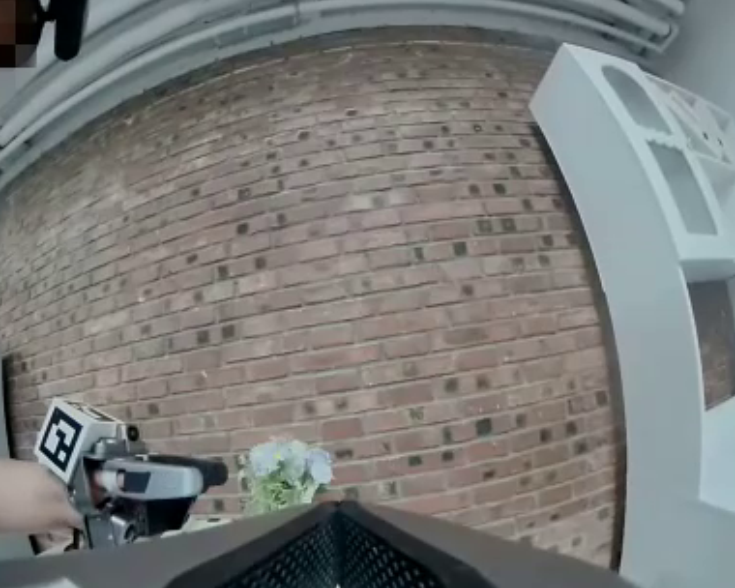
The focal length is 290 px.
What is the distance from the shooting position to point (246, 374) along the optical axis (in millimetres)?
704

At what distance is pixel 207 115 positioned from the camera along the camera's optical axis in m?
0.965

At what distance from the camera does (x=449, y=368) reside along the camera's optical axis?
709 mm

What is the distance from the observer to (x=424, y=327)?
0.737 metres

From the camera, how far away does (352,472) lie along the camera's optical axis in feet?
2.084

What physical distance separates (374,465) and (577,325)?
68.1cm

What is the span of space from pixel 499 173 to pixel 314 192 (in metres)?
0.559

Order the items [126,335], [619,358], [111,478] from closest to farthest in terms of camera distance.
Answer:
[111,478], [619,358], [126,335]

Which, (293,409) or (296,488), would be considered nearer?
(296,488)

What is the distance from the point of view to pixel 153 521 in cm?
20.4

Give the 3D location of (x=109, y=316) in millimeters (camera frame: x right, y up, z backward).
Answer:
(-829, -31, -754)

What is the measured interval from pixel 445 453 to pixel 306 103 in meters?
1.170

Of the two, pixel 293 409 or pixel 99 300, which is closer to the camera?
pixel 293 409

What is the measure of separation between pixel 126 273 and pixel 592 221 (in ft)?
4.560

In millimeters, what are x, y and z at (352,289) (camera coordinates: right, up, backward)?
(-37, 13, -765)

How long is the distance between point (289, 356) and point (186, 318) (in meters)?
0.330

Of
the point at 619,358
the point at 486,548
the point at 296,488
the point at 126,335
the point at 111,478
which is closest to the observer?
the point at 486,548

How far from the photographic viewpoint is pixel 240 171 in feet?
2.882

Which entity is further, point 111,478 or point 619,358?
point 619,358

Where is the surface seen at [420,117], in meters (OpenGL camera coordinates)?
(0.176, 0.585, -0.932)

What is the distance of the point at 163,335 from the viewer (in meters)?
0.734

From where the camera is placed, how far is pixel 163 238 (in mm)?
820

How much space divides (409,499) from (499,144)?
1.093 metres
